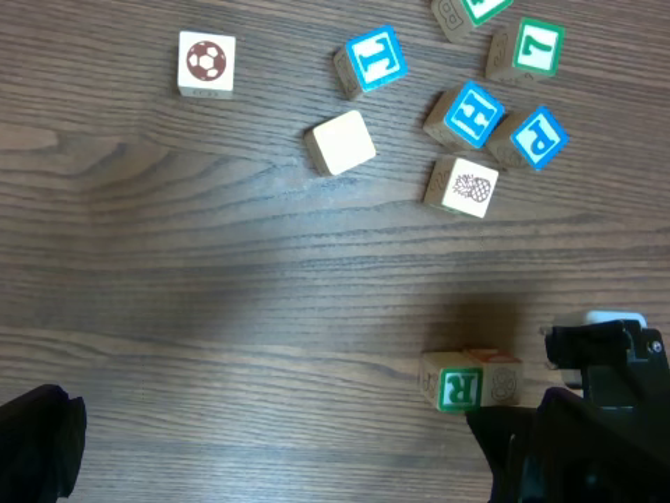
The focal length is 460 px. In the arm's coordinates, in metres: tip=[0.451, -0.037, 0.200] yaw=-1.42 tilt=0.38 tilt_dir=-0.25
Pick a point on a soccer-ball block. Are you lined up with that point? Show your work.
Soccer-ball block: pixel (208, 63)
Going straight down, the gripper lands at: (241, 271)
Gap right in the image ≈ -0.019 m
Gap up in the image ≈ 0.120 m
Image right, in the arm's axes = (cos(yaw), sin(yaw)) = (cos(-1.42), sin(-1.42)) = (0.150, -0.989)
Image up, in the arm's axes = (-sin(yaw), cos(yaw)) = (0.989, 0.150)
Move = gap right * image right + gap up * image up = -0.019 * (0.150, -0.989) + 0.120 * (0.989, 0.150) = (0.116, 0.037) m
Goal = tip + move = (0.451, -0.037) + (0.116, 0.037) = (0.567, 0.000) m
Length of the move = sqrt(0.116^2 + 0.037^2) = 0.122 m
Lined up (within 0.02 m)? 0.122 >= 0.02, so no
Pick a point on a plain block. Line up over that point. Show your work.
Plain block: pixel (342, 144)
Going straight down, the gripper lands at: (241, 271)
Gap right in the image ≈ 0.057 m
Gap up in the image ≈ 0.078 m
Image right, in the arm's axes = (cos(yaw), sin(yaw)) = (cos(-1.42), sin(-1.42)) = (0.150, -0.989)
Image up, in the arm's axes = (-sin(yaw), cos(yaw)) = (0.989, 0.150)
Move = gap right * image right + gap up * image up = 0.057 * (0.150, -0.989) + 0.078 * (0.989, 0.150) = (0.086, -0.045) m
Goal = tip + move = (0.451, -0.037) + (0.086, -0.045) = (0.537, -0.082) m
Length of the move = sqrt(0.086^2 + (-0.045)^2) = 0.097 m
Lined up already (within 0.02 m)? 0.097 >= 0.02, so no
